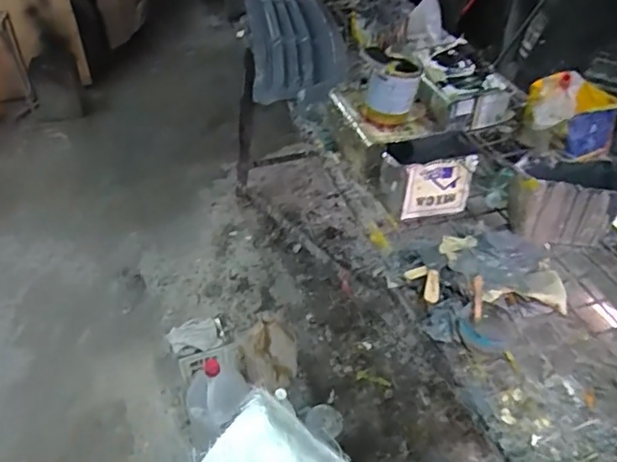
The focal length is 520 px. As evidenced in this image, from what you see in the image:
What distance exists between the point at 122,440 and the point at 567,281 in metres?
1.250

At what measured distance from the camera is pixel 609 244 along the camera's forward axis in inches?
40.76

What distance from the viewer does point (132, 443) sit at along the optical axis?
4.919 feet

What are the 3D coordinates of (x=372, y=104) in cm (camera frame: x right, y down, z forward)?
(13.7, -27.6, 113.4)

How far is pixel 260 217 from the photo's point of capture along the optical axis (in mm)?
2147

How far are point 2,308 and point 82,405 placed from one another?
1.607 ft

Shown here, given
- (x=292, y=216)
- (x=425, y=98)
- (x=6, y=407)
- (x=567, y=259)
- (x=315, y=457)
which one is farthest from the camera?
(x=292, y=216)

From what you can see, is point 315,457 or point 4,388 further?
point 4,388

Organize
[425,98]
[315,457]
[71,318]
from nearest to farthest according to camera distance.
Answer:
[315,457] → [425,98] → [71,318]

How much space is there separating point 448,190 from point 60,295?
140.0cm

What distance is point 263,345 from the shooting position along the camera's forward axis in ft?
4.883

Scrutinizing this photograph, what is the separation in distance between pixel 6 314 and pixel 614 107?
1854 mm

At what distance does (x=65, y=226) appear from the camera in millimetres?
1954

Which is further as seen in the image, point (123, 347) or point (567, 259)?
point (123, 347)

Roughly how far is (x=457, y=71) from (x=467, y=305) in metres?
0.733

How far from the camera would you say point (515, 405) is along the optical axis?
0.797 meters

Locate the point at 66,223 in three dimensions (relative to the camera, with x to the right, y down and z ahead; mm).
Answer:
(-950, -29, 1969)

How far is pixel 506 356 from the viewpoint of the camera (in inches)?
33.71

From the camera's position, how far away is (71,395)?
157.6cm

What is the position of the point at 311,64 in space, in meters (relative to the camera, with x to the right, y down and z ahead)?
(0.007, -0.505, 1.563)

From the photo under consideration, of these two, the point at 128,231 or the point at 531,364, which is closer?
the point at 531,364

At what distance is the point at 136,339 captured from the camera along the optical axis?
1.705 m

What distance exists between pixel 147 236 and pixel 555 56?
1.741 m
